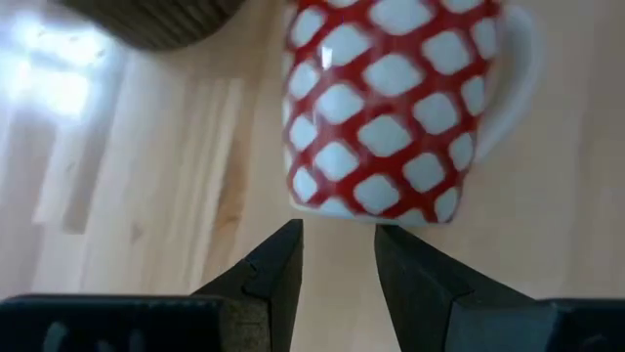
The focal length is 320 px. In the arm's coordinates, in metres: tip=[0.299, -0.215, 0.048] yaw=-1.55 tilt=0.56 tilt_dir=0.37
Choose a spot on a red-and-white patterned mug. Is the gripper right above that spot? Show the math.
Red-and-white patterned mug: at (389, 59)
Spot straight below the gripper: (357, 234)
Offset right in the image ≈ 0.017 m
Offset up in the image ≈ 0.056 m
Image right, in the arm's axes = (cos(yaw), sin(yaw)) = (cos(-1.55), sin(-1.55)) = (0.021, -1.000)
Image up, in the arm's axes = (-sin(yaw), cos(yaw)) = (1.000, 0.021)
Move = offset right × image right + offset up × image up = 0.017 × (0.021, -1.000) + 0.056 × (1.000, 0.021) = (0.056, -0.016) m
Goal = tip + move = (0.299, -0.215) + (0.056, -0.016) = (0.355, -0.231) m
Distance to move = √(0.056² + (-0.016)²) = 0.058 m
Lined up (within 0.02 m)? 0.058 ≥ 0.02, so no
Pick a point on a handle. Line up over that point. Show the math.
Handle: at (504, 113)
Spot straight below the gripper: (357, 234)
Offset right in the image ≈ 0.074 m
Offset up in the image ≈ 0.058 m
Image right, in the arm's axes = (cos(yaw), sin(yaw)) = (cos(-1.55), sin(-1.55)) = (0.021, -1.000)
Image up, in the arm's axes = (-sin(yaw), cos(yaw)) = (1.000, 0.021)
Move = offset right × image right + offset up × image up = 0.074 × (0.021, -1.000) + 0.058 × (1.000, 0.021) = (0.060, -0.073) m
Goal = tip + move = (0.299, -0.215) + (0.060, -0.073) = (0.359, -0.288) m
Distance to move = √(0.060² + (-0.073)²) = 0.094 m
Lined up before moving (within 0.02 m)? 0.094 ≥ 0.02, so no
